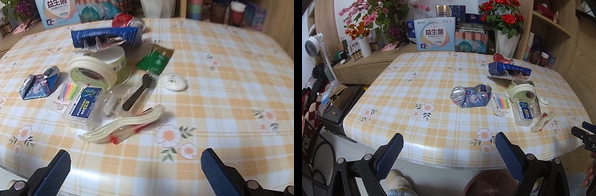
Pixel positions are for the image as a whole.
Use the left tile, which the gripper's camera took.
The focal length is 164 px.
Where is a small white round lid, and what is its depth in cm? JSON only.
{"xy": [173, 82], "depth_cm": 29.7}
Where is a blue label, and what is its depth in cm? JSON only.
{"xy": [84, 105], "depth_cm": 25.9}
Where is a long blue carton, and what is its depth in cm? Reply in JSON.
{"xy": [107, 35], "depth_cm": 30.2}
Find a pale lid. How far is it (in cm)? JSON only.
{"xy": [99, 69], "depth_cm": 24.6}
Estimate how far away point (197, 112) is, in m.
0.266
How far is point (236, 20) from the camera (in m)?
0.520
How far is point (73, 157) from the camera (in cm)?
22.9
